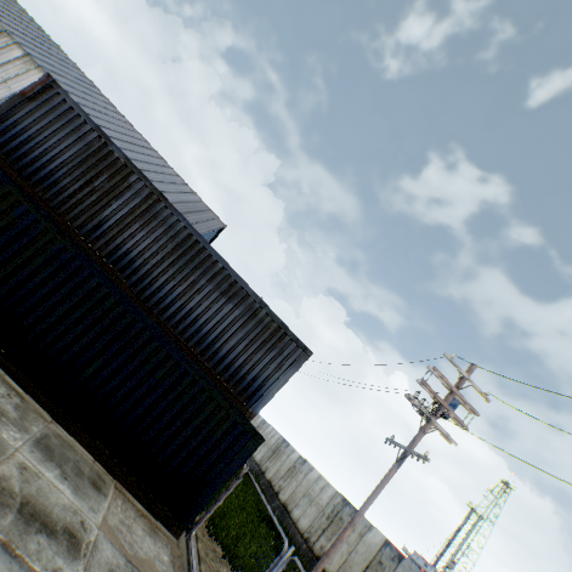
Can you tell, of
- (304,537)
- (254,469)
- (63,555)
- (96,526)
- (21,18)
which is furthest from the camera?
(21,18)

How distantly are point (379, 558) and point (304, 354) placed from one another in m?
9.80

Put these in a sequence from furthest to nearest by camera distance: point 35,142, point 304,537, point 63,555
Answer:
point 304,537 > point 35,142 > point 63,555

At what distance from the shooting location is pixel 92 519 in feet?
21.8

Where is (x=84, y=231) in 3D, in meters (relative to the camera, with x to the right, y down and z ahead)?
(-6.20, -1.68, 11.38)

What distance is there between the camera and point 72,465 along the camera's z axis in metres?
7.51

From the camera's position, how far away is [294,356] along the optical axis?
12929mm

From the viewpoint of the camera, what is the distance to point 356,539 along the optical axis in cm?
1769

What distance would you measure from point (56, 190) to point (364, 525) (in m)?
18.6

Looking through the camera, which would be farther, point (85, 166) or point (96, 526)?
point (85, 166)

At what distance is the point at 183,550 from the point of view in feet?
28.9

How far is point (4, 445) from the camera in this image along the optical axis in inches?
241

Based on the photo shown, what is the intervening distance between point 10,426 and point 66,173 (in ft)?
25.7

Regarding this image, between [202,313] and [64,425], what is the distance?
4934 mm

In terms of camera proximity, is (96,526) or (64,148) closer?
(96,526)

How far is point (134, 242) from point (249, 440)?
680 centimetres

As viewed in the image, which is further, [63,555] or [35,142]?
[35,142]

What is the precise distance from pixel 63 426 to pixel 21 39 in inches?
1729

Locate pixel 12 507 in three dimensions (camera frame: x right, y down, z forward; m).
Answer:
(-3.86, 3.10, 5.19)

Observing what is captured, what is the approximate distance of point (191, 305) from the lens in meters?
12.1

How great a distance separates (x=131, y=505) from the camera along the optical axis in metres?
8.34

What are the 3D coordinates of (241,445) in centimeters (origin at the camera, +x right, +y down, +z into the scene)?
(-118, 396, 965)

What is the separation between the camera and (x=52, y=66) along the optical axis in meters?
37.9
